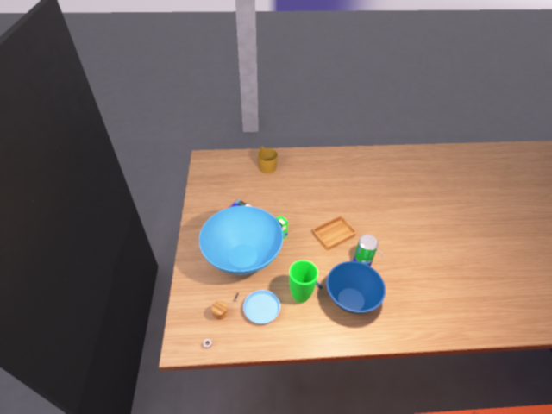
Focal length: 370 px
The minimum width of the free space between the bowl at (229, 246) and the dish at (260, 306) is 5.1 centimetres.
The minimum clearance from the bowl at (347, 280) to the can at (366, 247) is 0.8 centimetres.
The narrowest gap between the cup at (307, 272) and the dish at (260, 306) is 3.9 centimetres.
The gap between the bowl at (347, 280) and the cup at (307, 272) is 2.7 centimetres.
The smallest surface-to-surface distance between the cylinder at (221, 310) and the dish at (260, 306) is 4.3 centimetres.
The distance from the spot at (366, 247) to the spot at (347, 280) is 12.0 centimetres.
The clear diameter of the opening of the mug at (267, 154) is 7.4 centimetres.
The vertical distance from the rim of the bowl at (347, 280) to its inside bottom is 7.5 centimetres.
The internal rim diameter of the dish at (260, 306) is 9.6 centimetres.
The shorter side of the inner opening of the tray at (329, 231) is 7.7 centimetres.
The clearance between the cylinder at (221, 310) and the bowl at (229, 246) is 7.5 centimetres.
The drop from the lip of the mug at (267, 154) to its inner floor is 6.0 centimetres.
